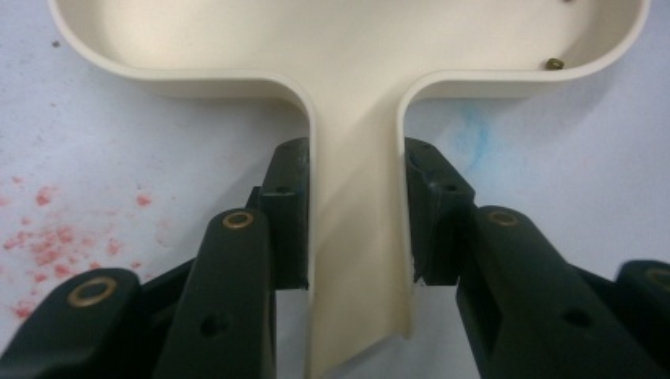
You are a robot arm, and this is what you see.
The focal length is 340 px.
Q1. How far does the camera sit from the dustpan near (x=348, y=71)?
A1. 4.2 inches

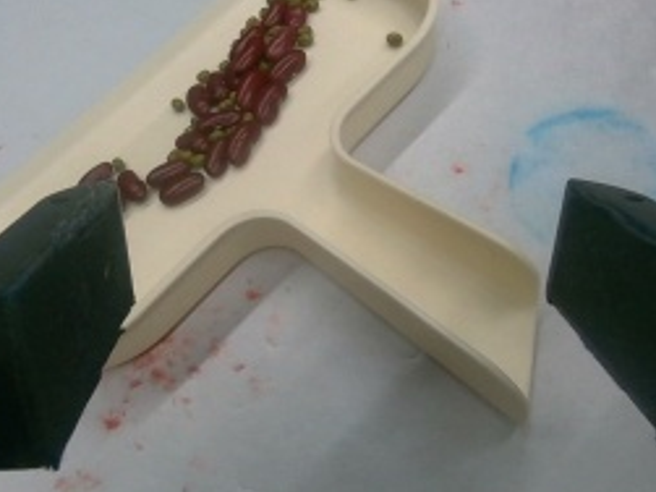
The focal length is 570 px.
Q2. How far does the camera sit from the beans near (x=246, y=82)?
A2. 7.7 inches

